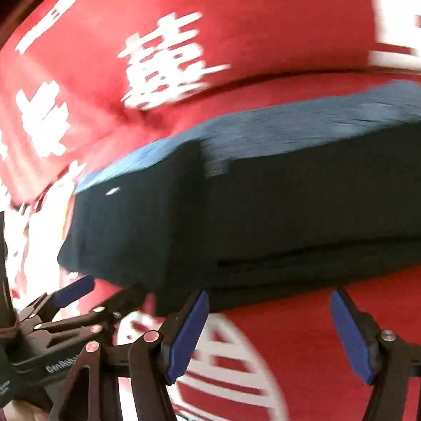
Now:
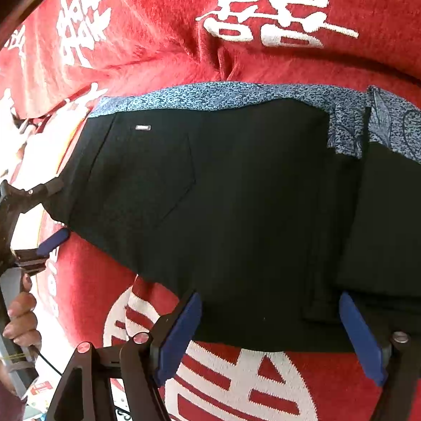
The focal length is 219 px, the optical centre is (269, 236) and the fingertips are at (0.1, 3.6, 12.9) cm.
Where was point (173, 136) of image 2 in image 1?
[130, 190]
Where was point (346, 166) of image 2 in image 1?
[222, 180]
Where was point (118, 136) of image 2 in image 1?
[97, 202]
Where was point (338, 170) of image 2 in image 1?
[217, 185]
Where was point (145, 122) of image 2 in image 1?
[113, 185]
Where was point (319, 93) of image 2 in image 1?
[208, 128]
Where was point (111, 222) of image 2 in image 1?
[106, 261]
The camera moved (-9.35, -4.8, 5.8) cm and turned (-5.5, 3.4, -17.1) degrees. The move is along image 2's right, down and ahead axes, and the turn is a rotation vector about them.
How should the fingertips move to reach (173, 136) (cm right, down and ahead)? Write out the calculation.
Match in image 1: (130, 190)
Lens distortion: too large to triangulate
Depth by eye ≈ 18.0 cm
Right of the camera ≈ -9.3 cm
Down from the camera ≈ -9.6 cm
Offset = (right, down, depth) − fingertips = (-9.3, -9.6, 18.0) − (0.1, 3.6, 12.9) = (-9.4, -13.2, 5.1) cm
Between the fingers? no
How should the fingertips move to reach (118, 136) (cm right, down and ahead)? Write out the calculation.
Match in image 1: (97, 202)
Lens distortion: too large to triangulate
Depth by eye ≈ 19.5 cm
Right of the camera ≈ -18.2 cm
Down from the camera ≈ -12.0 cm
Offset = (right, down, depth) − fingertips = (-18.2, -12.0, 19.5) − (0.1, 3.6, 12.9) = (-18.3, -15.6, 6.6) cm
Between the fingers? no
